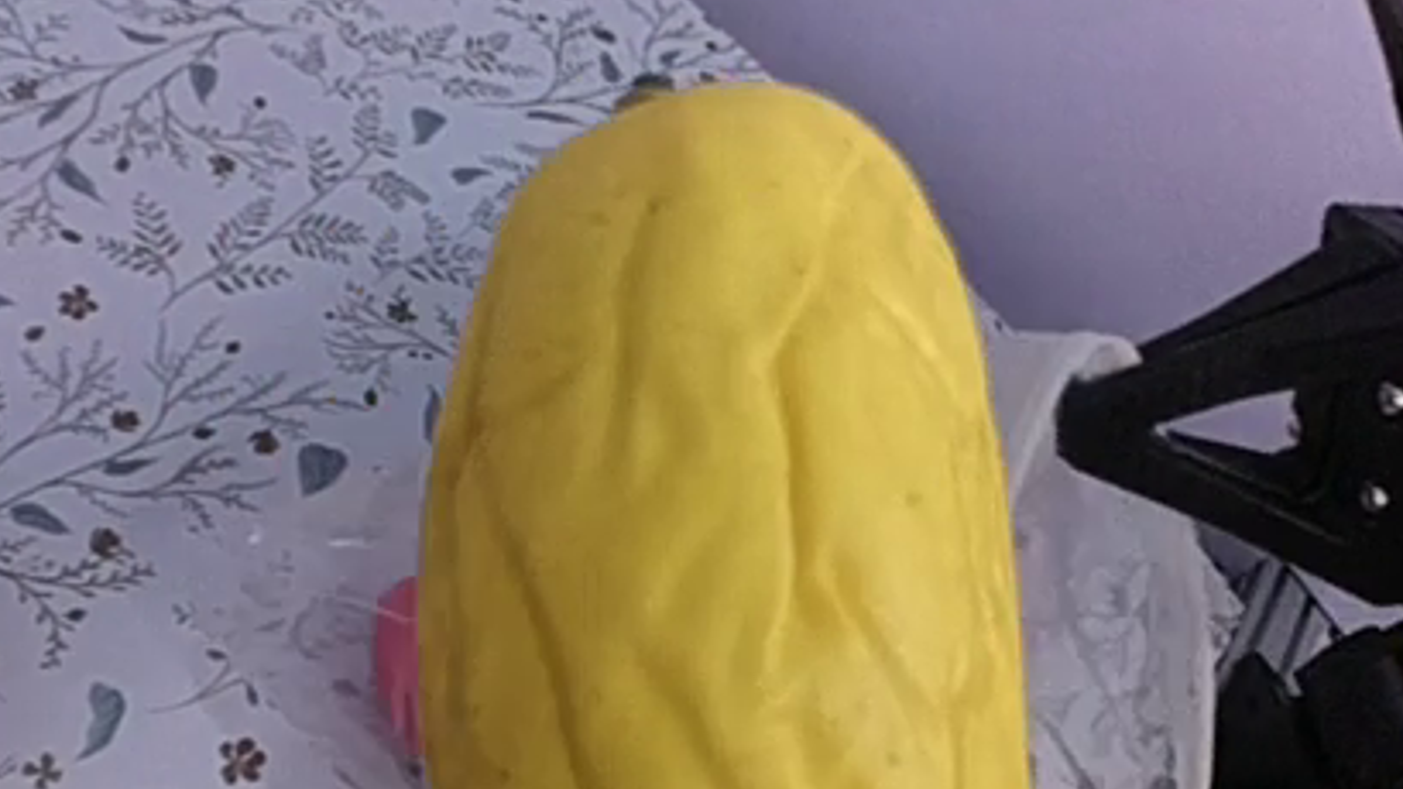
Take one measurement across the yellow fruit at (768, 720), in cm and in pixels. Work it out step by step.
Actual size ≈ 4.4 cm
Edges: (425, 749), (1020, 700)
Size in the image = √((1020 - 425)² + (749 - 700)²) = 597 px
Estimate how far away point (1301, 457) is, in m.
0.230
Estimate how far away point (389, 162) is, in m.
0.536
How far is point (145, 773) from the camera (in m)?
0.339
